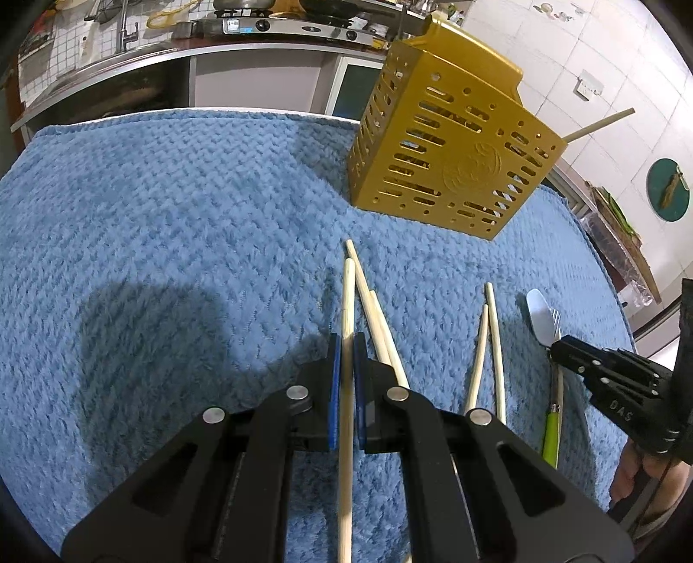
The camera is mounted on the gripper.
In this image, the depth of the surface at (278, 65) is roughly 750 mm.
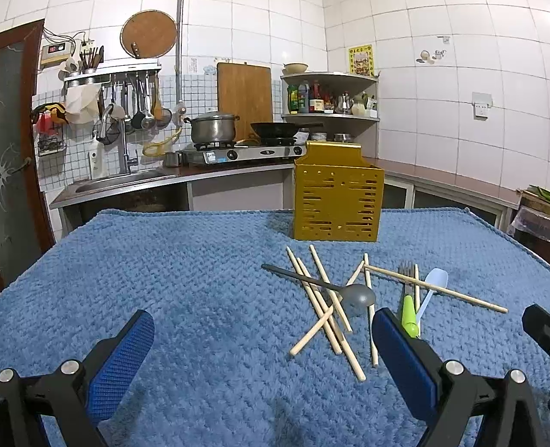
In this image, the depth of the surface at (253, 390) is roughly 178 mm.
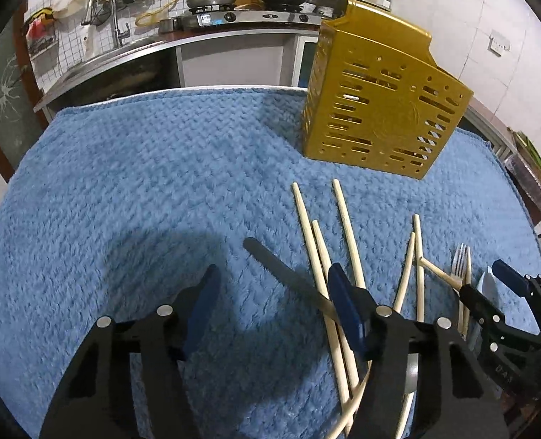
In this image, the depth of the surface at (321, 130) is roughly 187 mm.
